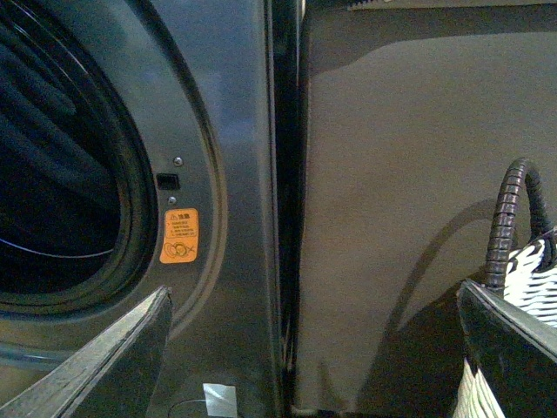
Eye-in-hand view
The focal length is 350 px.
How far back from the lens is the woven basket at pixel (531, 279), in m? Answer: It's 0.280 metres away.
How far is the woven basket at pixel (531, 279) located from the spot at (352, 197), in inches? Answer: It's about 6.3 inches.
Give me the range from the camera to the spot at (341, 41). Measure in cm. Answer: 24.4 centimetres or so.
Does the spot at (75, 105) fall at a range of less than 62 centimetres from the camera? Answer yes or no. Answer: Yes
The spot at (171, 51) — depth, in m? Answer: Its depth is about 0.237 metres.
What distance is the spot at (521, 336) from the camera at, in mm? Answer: It's 76 millimetres away.
